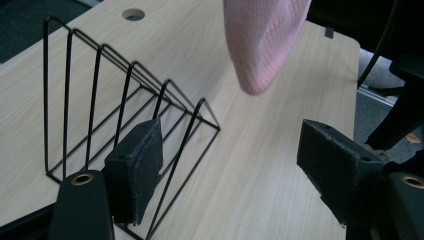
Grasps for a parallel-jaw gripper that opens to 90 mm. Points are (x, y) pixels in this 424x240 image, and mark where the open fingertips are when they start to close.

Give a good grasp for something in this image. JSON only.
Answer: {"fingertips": [[30, 49], [90, 50]]}

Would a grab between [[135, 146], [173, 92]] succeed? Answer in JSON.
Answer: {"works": false, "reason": "misses"}

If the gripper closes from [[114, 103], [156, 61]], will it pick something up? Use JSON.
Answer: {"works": true}

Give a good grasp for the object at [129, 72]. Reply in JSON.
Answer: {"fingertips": [[124, 76], [150, 91]]}

